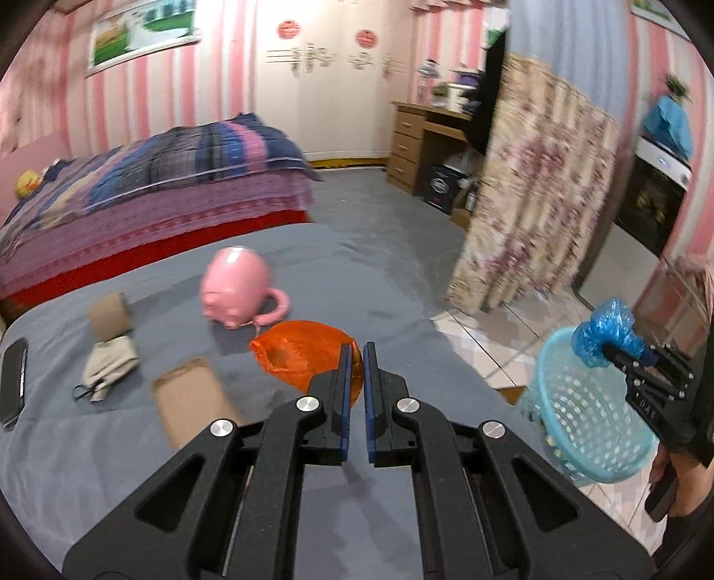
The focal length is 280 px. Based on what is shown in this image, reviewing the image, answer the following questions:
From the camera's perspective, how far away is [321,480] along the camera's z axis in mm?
179

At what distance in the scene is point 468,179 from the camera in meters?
1.690

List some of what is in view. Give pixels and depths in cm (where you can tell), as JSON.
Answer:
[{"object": "blue bag", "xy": [607, 332]}, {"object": "grey cover", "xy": [133, 446]}, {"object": "pink pig mug", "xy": [237, 285], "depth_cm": 27.3}, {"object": "orange plastic wrapper", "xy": [303, 355]}, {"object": "black phone", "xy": [13, 378]}, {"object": "cardboard tube", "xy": [110, 314]}]

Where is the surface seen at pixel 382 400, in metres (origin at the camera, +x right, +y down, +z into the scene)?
(0.008, 0.036, 0.079)

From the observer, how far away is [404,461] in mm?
61

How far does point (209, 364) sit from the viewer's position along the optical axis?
0.823ft

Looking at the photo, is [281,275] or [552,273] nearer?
[281,275]

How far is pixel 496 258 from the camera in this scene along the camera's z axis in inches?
32.49

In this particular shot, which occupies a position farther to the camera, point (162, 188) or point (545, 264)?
point (545, 264)

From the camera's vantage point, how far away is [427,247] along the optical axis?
1466mm

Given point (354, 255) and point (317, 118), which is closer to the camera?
point (354, 255)

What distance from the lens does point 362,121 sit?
2.387 metres

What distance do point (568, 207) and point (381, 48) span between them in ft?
7.689

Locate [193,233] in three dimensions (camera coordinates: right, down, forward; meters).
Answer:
(-0.695, -0.215, 1.014)

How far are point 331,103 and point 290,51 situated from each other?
66.1 centimetres

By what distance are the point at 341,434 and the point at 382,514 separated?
169 mm

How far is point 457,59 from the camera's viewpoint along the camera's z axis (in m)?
1.719

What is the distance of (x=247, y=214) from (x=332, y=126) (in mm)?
1716
